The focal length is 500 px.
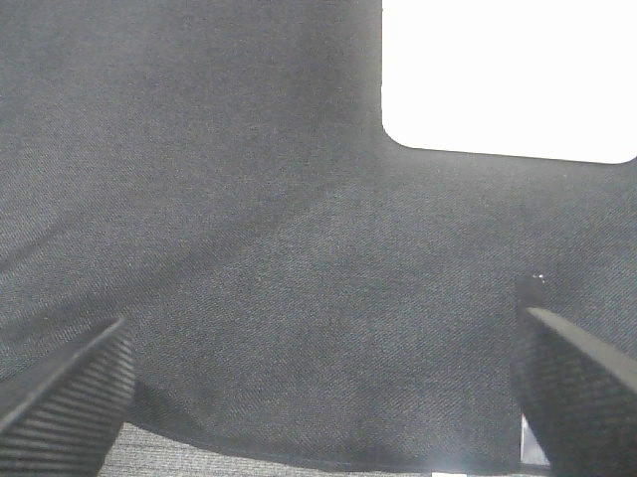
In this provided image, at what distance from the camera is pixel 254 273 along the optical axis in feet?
1.230

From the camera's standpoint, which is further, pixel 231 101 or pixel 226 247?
pixel 231 101

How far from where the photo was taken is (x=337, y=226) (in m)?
0.398

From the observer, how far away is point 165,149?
0.446 m

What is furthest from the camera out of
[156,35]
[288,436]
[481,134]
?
[156,35]

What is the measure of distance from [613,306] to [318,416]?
0.224 m

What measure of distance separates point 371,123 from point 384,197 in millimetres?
85

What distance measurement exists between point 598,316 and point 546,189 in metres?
0.111

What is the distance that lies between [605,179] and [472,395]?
0.755 feet

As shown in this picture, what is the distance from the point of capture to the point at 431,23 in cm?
51.9

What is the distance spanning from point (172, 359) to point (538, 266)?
27.2 centimetres

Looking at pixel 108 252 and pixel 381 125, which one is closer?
pixel 108 252

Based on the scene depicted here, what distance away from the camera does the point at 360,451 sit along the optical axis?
305 millimetres

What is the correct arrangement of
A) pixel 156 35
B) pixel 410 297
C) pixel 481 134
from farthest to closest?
pixel 156 35 > pixel 481 134 > pixel 410 297

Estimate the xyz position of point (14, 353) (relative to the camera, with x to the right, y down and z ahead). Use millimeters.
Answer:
(-204, 89, 337)

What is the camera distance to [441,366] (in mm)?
335

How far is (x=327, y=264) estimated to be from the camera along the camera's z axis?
0.379 metres

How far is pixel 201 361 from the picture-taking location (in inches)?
13.24

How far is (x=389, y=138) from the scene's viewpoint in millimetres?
448

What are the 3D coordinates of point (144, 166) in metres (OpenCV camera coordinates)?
(-0.151, -0.048, 0.435)

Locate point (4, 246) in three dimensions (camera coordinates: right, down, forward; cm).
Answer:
(-24.2, 2.0, 38.8)

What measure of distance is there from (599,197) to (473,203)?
0.106 m

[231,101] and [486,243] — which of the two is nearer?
[486,243]
